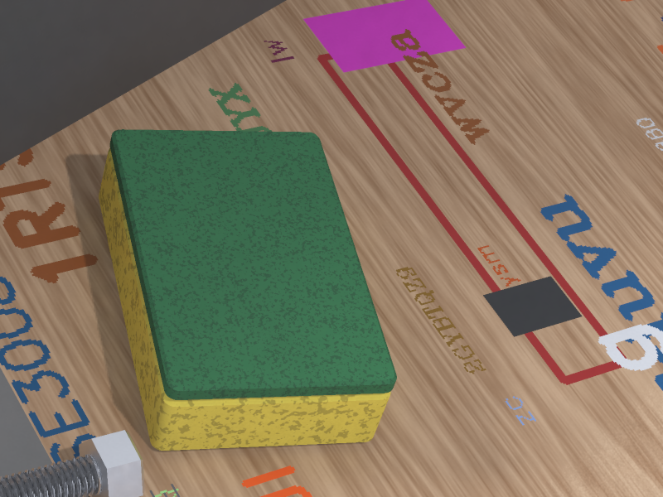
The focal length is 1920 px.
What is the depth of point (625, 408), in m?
0.607
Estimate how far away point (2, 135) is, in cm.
60.6
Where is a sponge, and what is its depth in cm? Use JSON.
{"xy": [241, 291], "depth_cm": 56.1}
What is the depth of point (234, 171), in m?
0.596
